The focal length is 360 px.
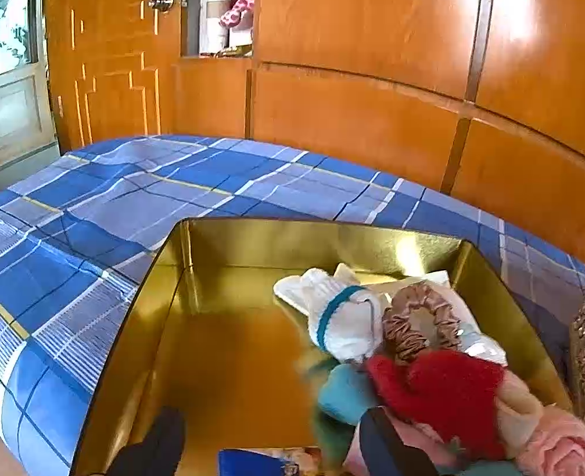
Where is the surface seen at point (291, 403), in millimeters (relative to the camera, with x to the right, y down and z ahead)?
(0, 104, 208)

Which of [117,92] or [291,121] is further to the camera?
[117,92]

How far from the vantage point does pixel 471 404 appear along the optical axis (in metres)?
0.134

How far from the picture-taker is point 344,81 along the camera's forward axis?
565 mm

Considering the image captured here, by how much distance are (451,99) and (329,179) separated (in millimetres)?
240

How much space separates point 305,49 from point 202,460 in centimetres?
61.4

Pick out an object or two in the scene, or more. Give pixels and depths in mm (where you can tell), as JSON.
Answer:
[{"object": "teal cloth", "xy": [344, 394], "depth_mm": 183}, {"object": "pink rolled cloth", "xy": [558, 453], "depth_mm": 104}, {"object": "brown scrunchie", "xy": [419, 319], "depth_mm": 224}, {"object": "gold tray", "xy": [157, 319], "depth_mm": 238}, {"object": "teal band", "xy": [330, 311]}]

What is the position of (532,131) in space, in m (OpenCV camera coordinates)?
(0.365, -0.187, 0.445)

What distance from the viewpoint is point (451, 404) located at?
141mm

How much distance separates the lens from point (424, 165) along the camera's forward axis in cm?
56.1

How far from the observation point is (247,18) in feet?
2.403

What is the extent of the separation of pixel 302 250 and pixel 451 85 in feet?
1.263

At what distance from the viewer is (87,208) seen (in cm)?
41.9

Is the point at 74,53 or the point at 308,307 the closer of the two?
the point at 308,307

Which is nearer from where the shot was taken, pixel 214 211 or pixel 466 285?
pixel 466 285

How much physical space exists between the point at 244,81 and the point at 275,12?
0.154 metres

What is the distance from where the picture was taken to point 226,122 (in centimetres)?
71.1

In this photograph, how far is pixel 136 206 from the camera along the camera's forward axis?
1.393ft
